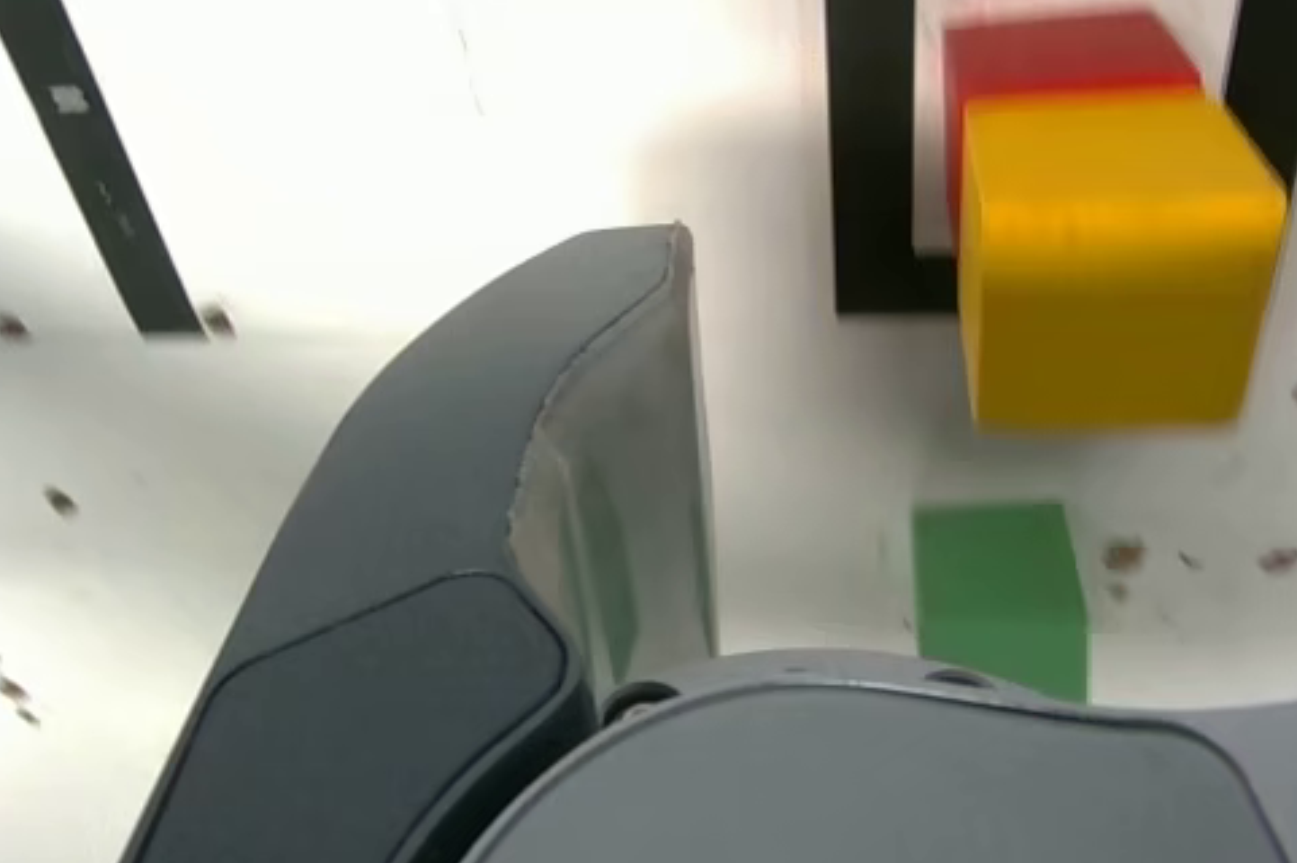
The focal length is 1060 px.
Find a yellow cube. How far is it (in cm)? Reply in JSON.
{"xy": [1117, 257], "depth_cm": 14.6}
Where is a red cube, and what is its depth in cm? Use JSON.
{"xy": [1052, 57], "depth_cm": 19.1}
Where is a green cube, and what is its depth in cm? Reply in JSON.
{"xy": [1004, 589], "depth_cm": 26.1}
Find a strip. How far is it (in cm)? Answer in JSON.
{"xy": [28, 9], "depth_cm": 23.8}
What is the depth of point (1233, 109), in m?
0.21
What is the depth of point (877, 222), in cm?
23.8
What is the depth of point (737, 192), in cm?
23.9
